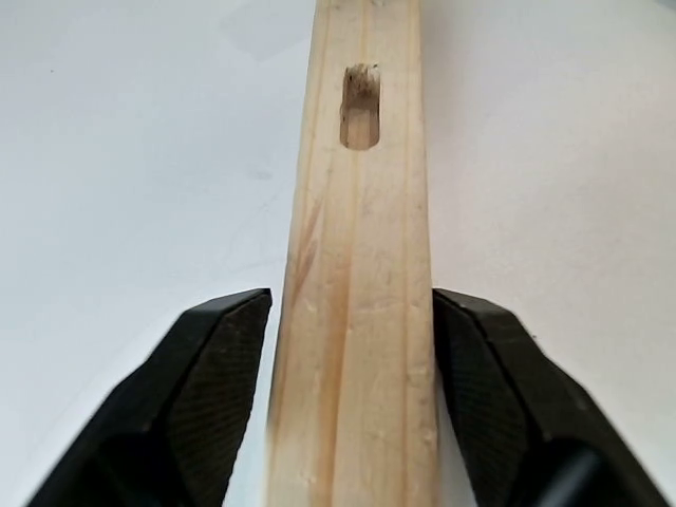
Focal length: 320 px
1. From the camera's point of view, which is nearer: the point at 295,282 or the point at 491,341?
The point at 491,341.
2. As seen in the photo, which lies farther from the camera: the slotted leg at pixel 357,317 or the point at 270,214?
The point at 270,214.
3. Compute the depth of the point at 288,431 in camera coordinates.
Approx. 7.3 centimetres.
